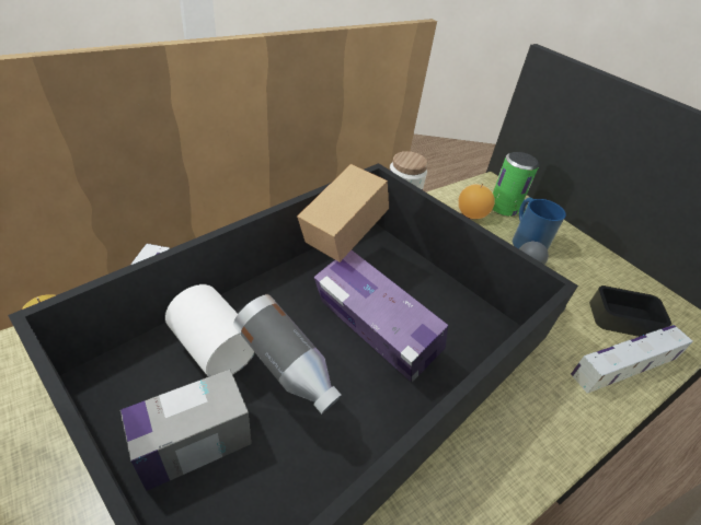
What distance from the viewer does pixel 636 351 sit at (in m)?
0.660

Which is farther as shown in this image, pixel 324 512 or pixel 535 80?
pixel 535 80

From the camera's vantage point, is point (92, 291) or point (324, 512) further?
point (92, 291)

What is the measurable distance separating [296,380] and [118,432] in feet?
0.766

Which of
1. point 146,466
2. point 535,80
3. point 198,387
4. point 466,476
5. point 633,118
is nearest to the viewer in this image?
point 146,466

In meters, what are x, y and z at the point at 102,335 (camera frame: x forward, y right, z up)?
(0.599, -0.328, -0.096)

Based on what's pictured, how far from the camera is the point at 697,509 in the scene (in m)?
0.778

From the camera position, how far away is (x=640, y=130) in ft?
2.620

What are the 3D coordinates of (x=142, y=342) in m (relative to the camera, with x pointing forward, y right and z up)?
(0.637, -0.292, -0.113)

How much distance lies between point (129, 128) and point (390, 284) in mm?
595

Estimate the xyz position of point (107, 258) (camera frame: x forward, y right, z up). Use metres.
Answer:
(1.003, -0.537, 0.008)

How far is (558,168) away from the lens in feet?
3.126

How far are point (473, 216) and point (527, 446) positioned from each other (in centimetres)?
47.3

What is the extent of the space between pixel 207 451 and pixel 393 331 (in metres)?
0.266

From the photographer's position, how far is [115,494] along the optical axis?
0.384m

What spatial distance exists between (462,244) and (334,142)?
55.1 cm

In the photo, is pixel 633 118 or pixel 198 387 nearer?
pixel 198 387

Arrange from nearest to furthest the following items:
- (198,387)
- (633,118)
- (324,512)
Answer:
(324,512), (198,387), (633,118)

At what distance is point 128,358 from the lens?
2.021 ft

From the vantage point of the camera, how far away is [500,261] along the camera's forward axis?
27.99 inches

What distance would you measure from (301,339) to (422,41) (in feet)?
3.003

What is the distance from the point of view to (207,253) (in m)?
0.648

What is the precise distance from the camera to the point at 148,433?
0.467 m
